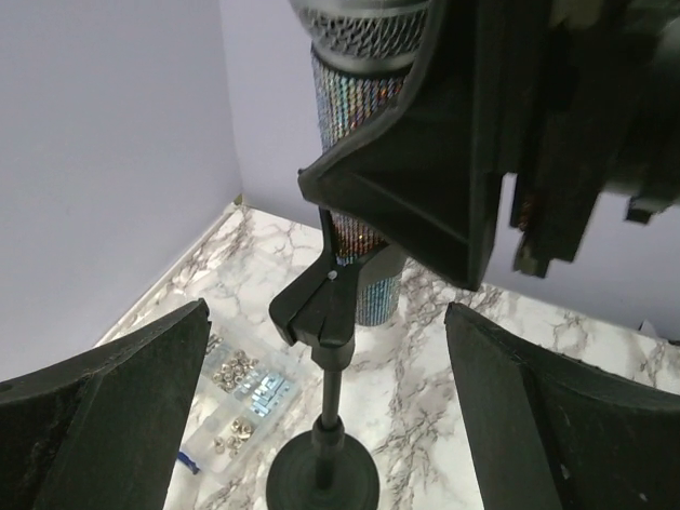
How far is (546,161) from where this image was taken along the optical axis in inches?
3.69

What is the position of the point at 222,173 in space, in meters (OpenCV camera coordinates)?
(-0.188, -0.130, 0.677)

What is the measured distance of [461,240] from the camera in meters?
0.134

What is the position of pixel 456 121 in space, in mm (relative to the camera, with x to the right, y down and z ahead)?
(30, -34, 107)

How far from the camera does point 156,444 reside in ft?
0.356

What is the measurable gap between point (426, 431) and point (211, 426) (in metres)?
0.231

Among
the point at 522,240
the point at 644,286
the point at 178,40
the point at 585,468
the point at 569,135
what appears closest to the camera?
the point at 585,468

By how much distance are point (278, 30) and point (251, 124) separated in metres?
0.152

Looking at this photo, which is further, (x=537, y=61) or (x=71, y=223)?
(x=71, y=223)

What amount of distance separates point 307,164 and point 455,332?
559 mm

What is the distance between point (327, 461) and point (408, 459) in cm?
11.9

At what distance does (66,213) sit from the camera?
43.0cm

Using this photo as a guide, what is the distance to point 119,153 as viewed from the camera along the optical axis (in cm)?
47.1

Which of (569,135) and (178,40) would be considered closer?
(569,135)

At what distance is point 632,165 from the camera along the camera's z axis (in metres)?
0.092

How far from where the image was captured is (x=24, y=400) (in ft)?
0.223

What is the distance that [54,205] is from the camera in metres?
0.416

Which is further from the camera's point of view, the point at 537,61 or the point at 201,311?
the point at 201,311

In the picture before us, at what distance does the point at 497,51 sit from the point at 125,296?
569 millimetres

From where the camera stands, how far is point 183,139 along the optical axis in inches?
22.33

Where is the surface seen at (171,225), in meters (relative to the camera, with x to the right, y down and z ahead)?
(-0.236, -0.041, 0.595)

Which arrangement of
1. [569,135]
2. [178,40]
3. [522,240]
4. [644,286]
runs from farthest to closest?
1. [644,286]
2. [178,40]
3. [522,240]
4. [569,135]

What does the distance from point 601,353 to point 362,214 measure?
0.527 meters
